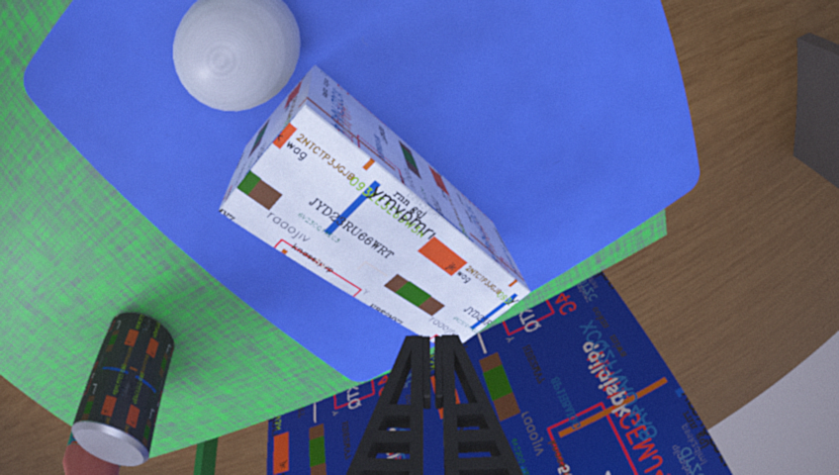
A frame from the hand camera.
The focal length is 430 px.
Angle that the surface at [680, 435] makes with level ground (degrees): 90°
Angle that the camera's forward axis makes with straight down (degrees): 37°
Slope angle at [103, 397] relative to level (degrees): 90°
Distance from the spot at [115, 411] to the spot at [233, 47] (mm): 261 mm
